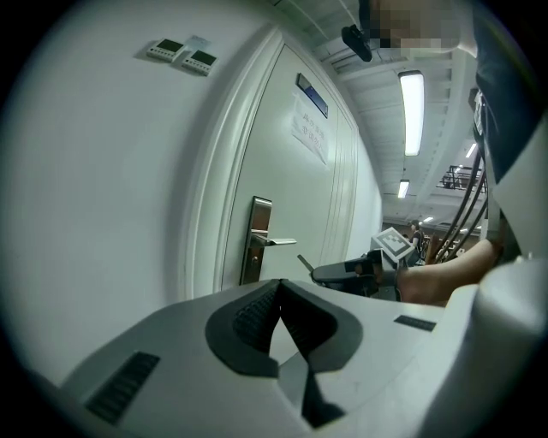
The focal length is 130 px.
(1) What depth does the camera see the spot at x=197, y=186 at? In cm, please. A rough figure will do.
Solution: Roughly 26 centimetres
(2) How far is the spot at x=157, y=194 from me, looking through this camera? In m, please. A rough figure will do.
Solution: Roughly 0.22 metres
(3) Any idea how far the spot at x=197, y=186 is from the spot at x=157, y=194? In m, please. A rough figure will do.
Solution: Roughly 0.09 metres
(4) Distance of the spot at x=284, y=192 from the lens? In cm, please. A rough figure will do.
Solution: Roughly 48 centimetres
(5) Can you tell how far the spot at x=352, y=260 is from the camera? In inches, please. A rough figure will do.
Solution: Roughly 8 inches
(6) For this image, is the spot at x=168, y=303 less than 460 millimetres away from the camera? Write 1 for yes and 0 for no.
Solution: 1
